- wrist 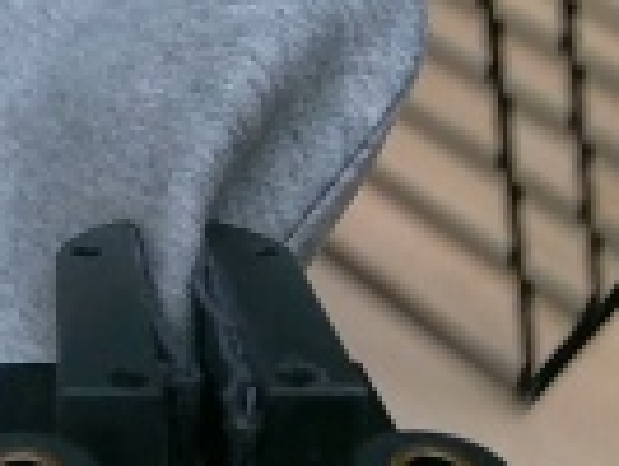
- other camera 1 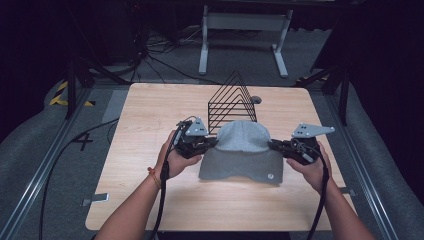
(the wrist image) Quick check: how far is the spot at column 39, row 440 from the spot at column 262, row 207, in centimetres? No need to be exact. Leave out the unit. 5
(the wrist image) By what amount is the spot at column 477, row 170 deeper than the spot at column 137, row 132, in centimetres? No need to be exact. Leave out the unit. 21
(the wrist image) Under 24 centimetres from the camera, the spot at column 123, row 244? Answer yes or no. Yes
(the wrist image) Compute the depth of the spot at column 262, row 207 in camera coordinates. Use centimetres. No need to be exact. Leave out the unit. 12
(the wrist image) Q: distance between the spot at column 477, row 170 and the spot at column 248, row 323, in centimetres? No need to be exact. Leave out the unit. 25
